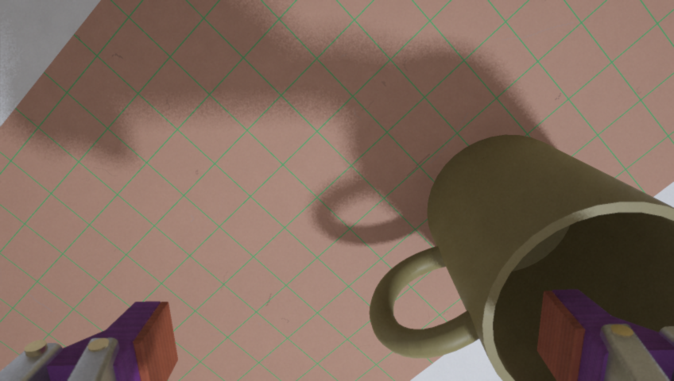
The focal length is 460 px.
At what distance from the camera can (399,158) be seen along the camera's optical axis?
0.710ft

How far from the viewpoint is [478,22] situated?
19.7cm

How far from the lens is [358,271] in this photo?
23.6 cm

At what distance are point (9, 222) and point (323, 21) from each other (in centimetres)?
18.5

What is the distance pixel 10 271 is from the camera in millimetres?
237

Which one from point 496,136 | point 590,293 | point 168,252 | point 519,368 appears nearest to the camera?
point 519,368

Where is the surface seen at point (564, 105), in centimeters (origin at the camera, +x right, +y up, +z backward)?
(10.4, 3.9, -20.8)

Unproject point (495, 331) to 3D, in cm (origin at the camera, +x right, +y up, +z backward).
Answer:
(6.0, -5.4, -17.3)

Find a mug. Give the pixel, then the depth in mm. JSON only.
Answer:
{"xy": [503, 225], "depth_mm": 143}

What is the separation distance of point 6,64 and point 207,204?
10.8 centimetres

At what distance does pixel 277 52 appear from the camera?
202 millimetres

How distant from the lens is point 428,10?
0.196 metres

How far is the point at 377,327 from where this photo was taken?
173mm

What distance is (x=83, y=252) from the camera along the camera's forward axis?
0.767 ft

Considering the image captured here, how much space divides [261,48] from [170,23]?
40 mm

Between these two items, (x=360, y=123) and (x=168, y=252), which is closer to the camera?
(x=360, y=123)

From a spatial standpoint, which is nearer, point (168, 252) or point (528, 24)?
point (528, 24)

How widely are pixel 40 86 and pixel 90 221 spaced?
67 mm
